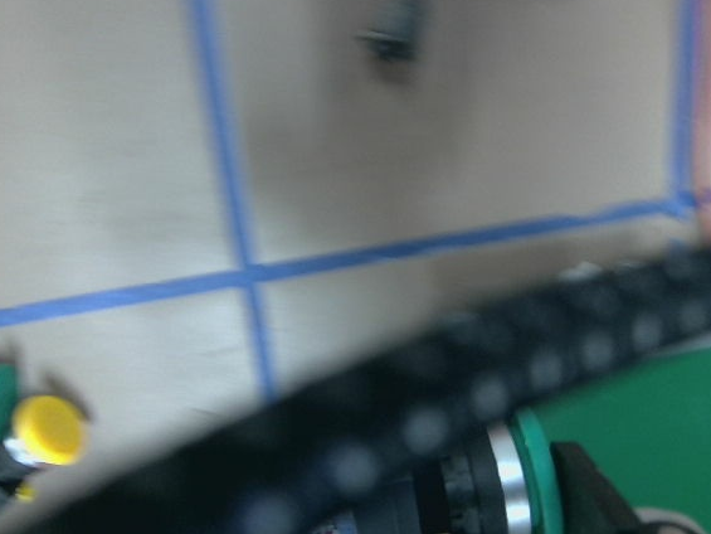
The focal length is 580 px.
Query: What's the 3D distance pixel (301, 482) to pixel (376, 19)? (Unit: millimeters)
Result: 227 millimeters.
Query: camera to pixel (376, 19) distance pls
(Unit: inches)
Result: 11.3 inches.
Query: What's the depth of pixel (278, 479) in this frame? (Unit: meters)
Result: 0.146 meters.
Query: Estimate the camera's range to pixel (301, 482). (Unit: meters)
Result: 0.147 meters.
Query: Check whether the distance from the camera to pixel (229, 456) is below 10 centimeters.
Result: No.
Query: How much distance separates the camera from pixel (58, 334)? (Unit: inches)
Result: 12.5 inches.
